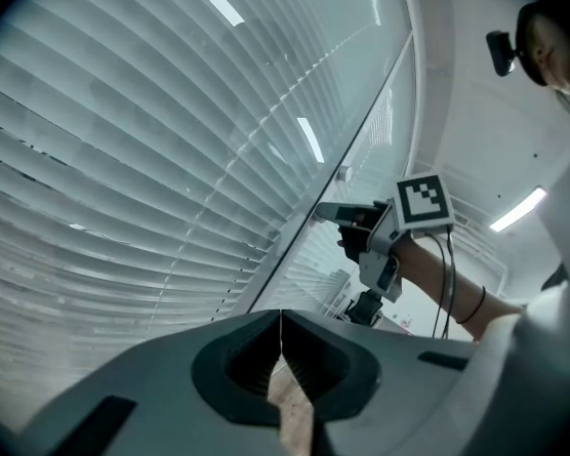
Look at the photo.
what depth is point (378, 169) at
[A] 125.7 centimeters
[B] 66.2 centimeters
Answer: B
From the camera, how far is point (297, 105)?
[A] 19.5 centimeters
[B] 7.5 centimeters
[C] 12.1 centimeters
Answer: A
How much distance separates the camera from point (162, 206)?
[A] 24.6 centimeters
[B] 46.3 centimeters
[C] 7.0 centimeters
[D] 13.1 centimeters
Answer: D
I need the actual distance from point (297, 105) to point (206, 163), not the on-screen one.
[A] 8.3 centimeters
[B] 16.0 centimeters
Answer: B
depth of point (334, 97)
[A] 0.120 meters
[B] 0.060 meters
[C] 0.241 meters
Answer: C
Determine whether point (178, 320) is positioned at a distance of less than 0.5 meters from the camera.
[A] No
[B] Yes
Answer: B
